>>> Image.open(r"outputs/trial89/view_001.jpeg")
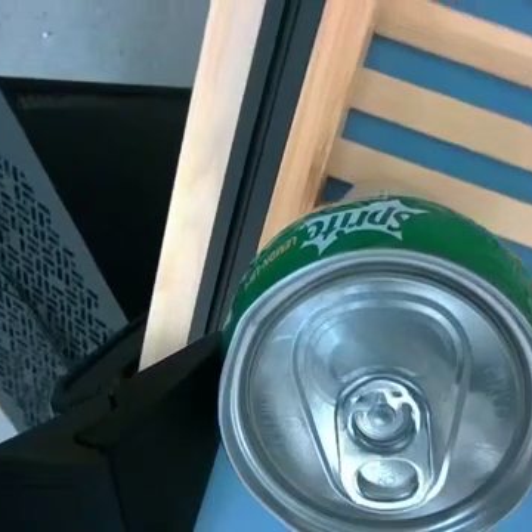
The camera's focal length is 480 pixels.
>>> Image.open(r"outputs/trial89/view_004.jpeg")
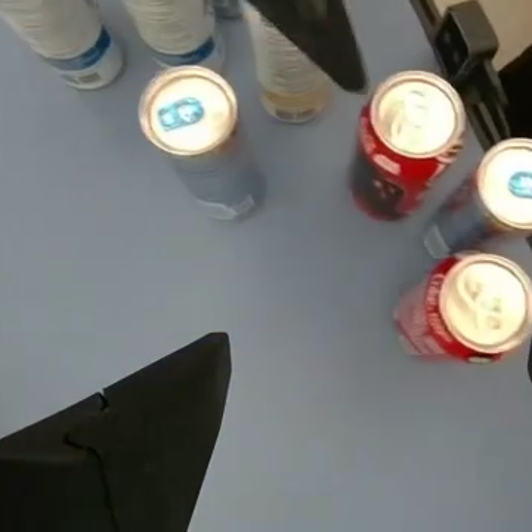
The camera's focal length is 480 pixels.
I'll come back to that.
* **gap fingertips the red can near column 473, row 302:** 162 mm
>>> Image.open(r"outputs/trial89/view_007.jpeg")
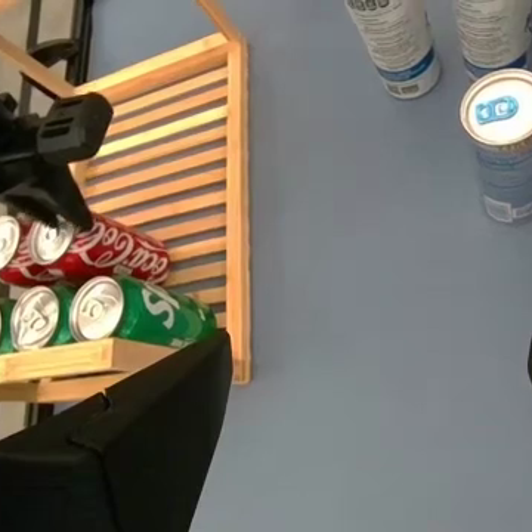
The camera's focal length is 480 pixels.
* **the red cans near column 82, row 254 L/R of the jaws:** Left
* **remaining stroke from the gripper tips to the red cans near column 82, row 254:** 283 mm
